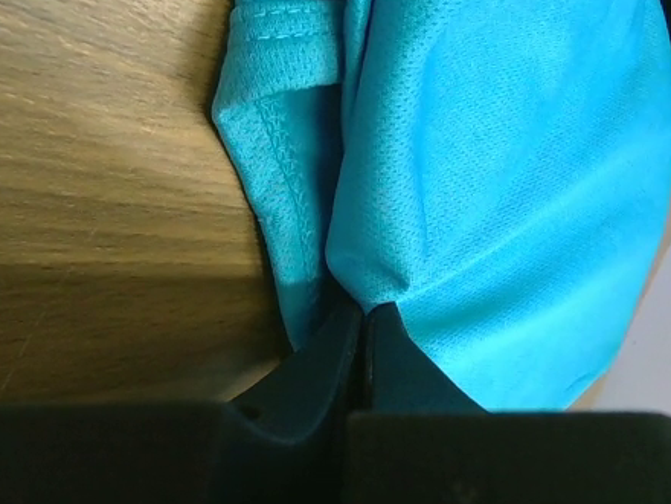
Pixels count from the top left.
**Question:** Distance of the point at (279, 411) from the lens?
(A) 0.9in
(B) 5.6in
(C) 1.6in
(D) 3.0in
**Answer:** (D) 3.0in

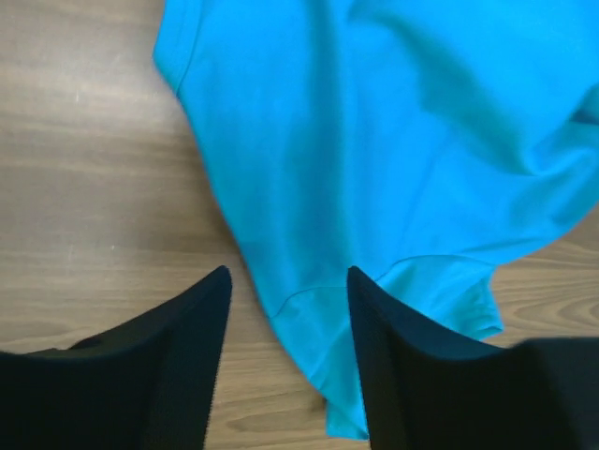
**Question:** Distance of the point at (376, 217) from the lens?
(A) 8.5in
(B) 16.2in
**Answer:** (A) 8.5in

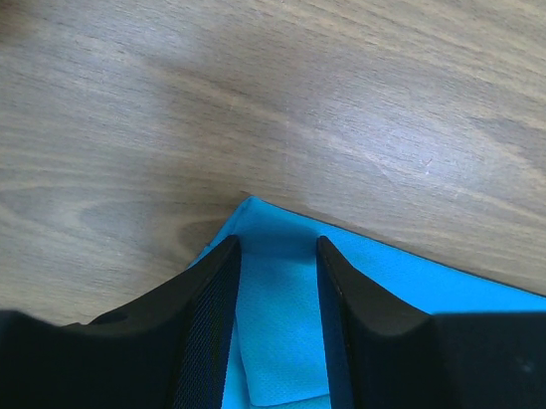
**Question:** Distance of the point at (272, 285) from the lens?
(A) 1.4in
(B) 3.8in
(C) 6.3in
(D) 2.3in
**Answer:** (C) 6.3in

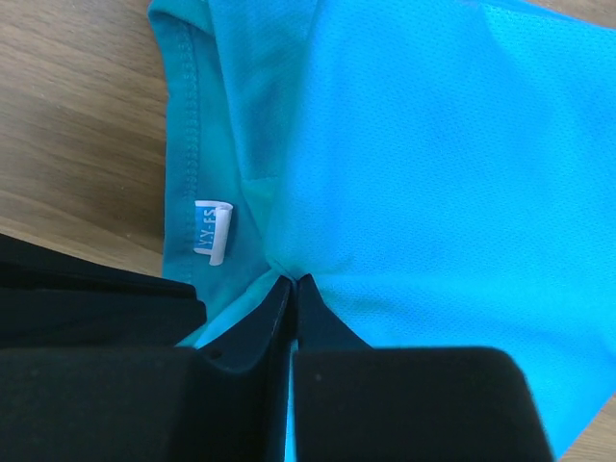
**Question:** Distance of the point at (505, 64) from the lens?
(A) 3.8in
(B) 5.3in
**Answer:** (B) 5.3in

